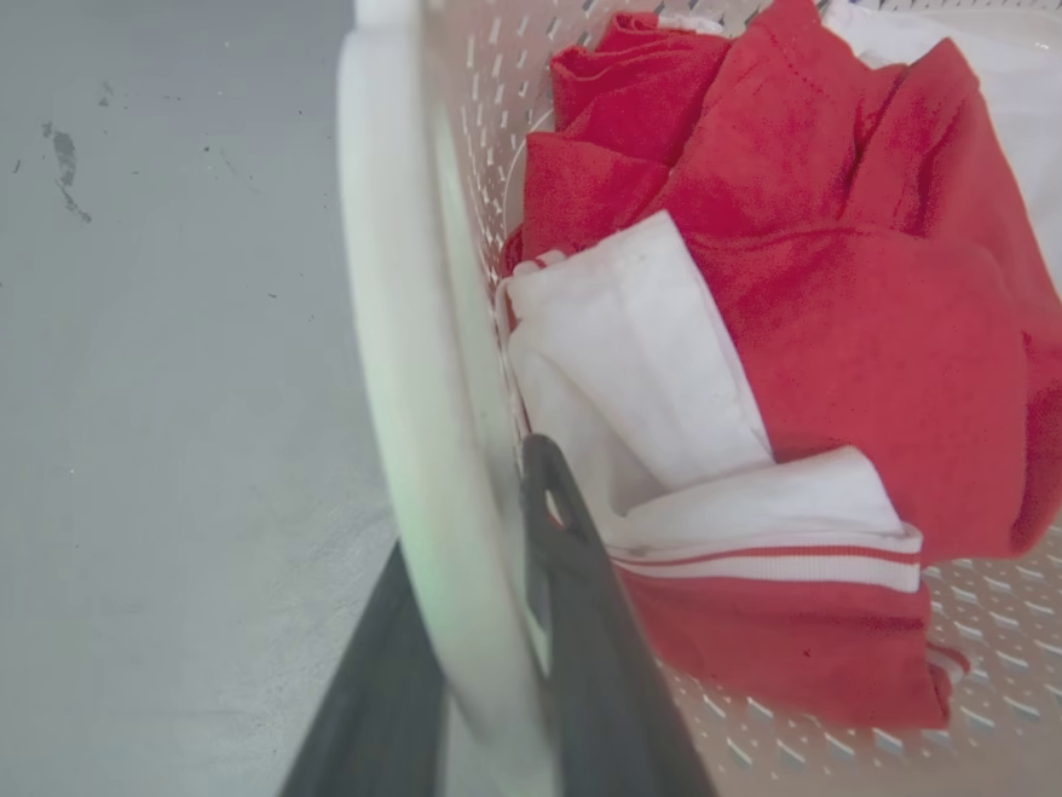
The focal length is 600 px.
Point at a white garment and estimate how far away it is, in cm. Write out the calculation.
Pixel: (622, 358)
Edges: (541, 265), (799, 580)
Size in pixels = √((799 − 541)² + (580 − 265)²) = 407 px
Actual size ≈ 10.4 cm
Distance from the camera = focal length × actual size / size in pixels = 600 × 10.4 / 407 = 15.3 cm
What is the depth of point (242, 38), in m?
0.242
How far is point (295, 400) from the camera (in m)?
0.260
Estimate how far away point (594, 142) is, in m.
0.199
